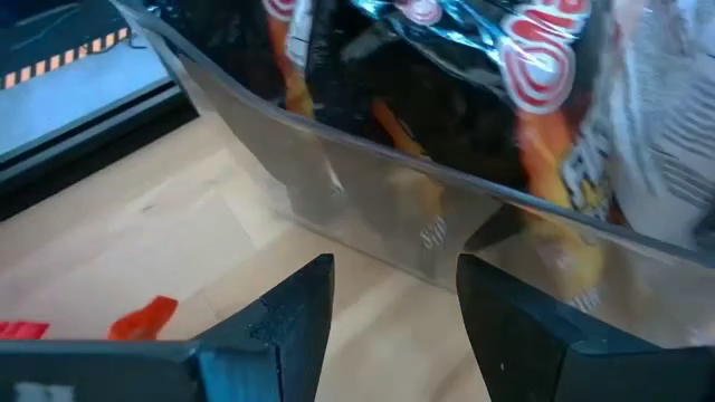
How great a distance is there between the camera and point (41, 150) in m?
0.19

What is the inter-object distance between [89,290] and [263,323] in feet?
0.45

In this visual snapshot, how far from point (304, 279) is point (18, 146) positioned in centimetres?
20.7

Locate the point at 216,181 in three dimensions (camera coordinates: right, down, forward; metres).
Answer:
(-0.074, -0.012, 0.186)

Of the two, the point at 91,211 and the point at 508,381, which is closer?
the point at 508,381

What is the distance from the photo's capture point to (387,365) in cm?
13.5

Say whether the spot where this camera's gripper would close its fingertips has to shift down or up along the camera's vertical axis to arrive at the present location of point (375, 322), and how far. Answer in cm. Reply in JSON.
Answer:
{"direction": "down", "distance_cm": 2.8}

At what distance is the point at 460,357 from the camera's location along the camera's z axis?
13.6 centimetres

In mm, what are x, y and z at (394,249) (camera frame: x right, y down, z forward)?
(13, 17, 141)

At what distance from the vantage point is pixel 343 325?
0.472 feet

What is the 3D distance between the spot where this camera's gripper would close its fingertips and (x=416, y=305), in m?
0.04

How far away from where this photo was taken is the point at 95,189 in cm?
18.7

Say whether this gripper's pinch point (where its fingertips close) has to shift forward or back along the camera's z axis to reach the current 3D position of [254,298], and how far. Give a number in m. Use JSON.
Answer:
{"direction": "forward", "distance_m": 0.042}

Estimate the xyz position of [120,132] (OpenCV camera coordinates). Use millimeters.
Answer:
(-131, -39, 194)

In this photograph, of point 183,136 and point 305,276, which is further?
point 183,136

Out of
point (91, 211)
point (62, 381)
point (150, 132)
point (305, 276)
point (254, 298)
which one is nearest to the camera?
point (62, 381)

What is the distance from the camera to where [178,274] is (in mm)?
159

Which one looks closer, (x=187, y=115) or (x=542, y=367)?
(x=542, y=367)

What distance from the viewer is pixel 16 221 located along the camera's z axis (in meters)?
0.18

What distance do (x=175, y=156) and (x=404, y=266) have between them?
0.14m

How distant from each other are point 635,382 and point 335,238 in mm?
125

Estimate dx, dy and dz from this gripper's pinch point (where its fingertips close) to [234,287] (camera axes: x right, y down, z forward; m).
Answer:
(-0.064, 0.016, 0.045)

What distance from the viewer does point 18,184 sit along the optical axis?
0.18 meters

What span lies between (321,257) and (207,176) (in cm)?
11.3

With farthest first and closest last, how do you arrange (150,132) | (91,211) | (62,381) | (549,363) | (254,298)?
(150,132)
(91,211)
(254,298)
(549,363)
(62,381)

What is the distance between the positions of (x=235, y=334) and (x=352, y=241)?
3.82 inches

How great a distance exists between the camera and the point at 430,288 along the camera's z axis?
15.0 centimetres
